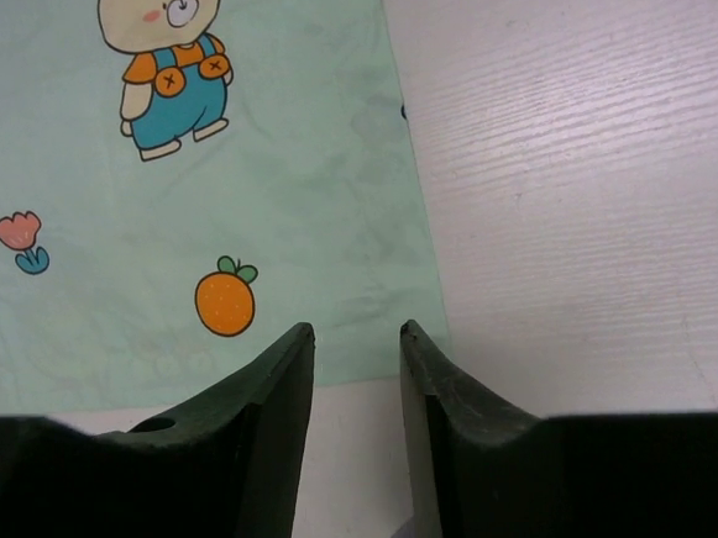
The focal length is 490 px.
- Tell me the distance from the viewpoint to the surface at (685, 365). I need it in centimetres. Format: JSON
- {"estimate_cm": 18.6}
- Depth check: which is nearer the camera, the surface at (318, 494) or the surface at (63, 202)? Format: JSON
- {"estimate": "surface at (318, 494)"}
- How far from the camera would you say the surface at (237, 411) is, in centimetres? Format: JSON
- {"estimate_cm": 8.2}
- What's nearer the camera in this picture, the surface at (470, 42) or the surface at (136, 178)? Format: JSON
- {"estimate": "surface at (470, 42)"}
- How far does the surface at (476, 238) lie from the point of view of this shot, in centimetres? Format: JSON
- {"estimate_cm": 21.0}
